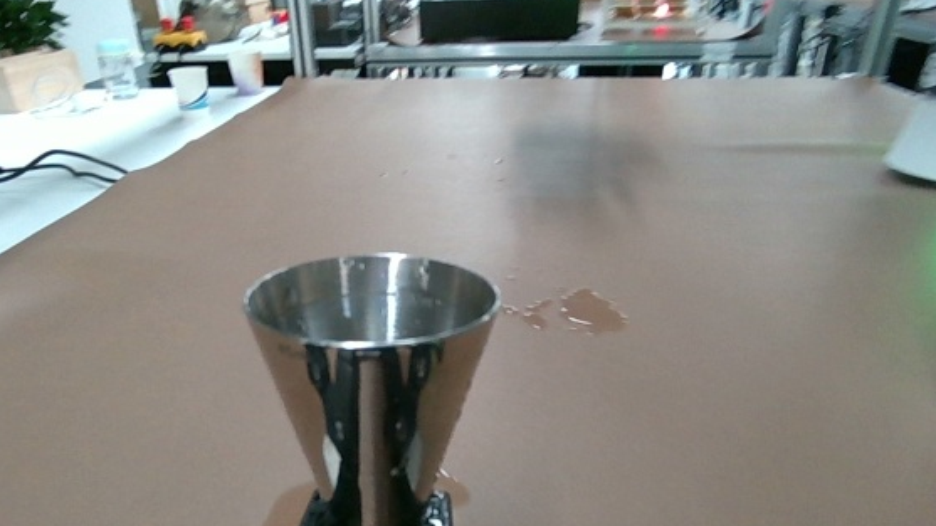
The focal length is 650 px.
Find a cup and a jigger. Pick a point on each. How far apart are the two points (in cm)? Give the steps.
Cup: at (189, 79), depth ≈ 120.1 cm
Jigger: at (368, 389), depth ≈ 9.9 cm
Gap in the image plane ≈ 60.1 cm
Depth gap = 120.1 - 9.9 = 110.2 cm
Distance = √(gap in the image plane² + depth gap²) = √(60.1² + 110.2²) = 125.5 cm
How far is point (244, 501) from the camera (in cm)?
34.1
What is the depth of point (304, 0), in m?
1.378
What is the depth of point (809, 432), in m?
0.372
